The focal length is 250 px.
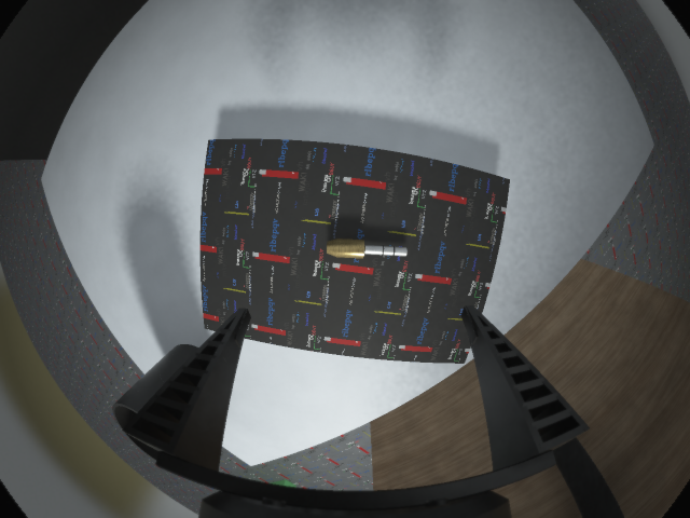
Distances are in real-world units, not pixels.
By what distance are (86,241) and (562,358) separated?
0.882 metres

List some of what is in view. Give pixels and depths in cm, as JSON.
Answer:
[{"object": "book", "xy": [347, 198], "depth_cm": 17.1}, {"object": "plug", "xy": [359, 248], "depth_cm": 16.6}]

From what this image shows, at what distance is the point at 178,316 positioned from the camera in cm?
22.3

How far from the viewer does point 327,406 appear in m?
0.240

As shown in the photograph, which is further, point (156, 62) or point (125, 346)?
point (125, 346)

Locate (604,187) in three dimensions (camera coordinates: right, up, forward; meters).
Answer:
(0.296, 0.082, 0.174)

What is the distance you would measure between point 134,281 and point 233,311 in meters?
0.148

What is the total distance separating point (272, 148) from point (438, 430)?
0.662 m

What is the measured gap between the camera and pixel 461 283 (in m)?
0.182

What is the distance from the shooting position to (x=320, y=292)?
18.7cm

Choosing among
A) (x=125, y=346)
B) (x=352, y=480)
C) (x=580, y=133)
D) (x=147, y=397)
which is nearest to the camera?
(x=147, y=397)

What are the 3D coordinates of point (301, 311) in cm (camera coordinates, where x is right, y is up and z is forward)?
(-3.4, -4.0, 19.1)

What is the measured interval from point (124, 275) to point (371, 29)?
359 mm

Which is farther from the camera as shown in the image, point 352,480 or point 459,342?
point 352,480

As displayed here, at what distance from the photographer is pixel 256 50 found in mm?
163

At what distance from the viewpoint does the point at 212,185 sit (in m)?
0.172

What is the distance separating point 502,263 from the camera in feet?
0.653

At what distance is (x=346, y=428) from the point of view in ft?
0.813
